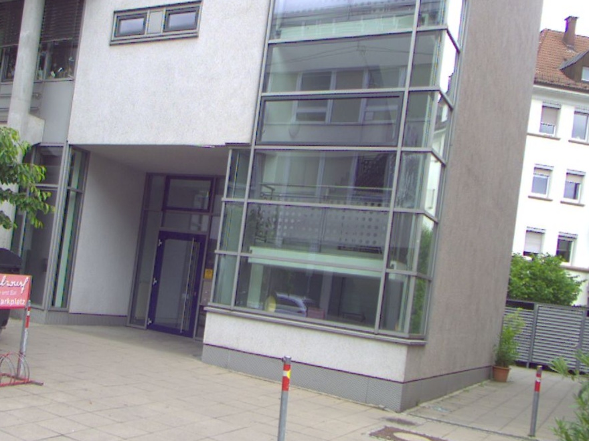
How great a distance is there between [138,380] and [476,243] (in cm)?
764

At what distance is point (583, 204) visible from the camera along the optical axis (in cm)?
3654

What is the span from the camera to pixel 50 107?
1338cm

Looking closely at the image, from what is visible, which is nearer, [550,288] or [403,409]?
[403,409]

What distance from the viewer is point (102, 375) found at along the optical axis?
28.1 ft

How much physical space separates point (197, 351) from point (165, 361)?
1.79 meters

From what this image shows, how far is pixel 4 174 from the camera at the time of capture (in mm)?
8519

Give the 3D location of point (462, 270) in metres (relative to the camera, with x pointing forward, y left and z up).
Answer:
(12.60, -3.02, -0.91)

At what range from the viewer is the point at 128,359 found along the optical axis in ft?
33.6

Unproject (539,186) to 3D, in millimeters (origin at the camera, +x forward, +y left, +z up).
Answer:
(41272, -14032, 1807)

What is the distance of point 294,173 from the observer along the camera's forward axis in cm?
1289

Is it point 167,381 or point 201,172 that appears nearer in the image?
point 167,381

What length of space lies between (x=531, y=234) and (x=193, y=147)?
2790 centimetres

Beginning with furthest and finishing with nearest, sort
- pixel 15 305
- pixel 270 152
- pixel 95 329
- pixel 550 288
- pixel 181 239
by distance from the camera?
pixel 550 288
pixel 181 239
pixel 95 329
pixel 270 152
pixel 15 305

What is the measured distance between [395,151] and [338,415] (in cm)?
387

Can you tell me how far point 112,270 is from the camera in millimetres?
14445

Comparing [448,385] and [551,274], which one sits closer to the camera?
[448,385]

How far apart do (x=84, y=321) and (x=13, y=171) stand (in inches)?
233

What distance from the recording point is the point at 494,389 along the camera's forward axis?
14.8m

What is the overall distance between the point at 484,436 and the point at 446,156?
4.19 meters

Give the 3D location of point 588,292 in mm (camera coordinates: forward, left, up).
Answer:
(36340, -14924, -3674)

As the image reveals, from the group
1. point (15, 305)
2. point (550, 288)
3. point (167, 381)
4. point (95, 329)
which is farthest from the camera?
point (550, 288)

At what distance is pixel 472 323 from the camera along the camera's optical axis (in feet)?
45.5
